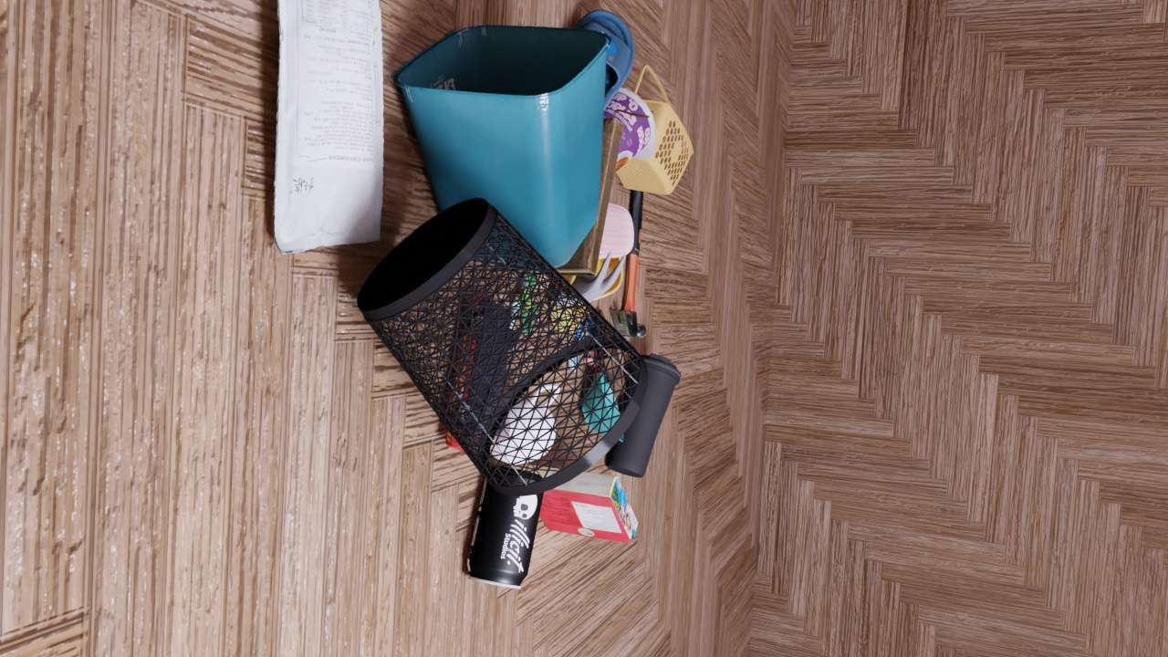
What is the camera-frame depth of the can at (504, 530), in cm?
109.5
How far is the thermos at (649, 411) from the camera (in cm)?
156.3
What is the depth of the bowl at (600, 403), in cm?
140.0
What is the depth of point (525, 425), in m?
1.050
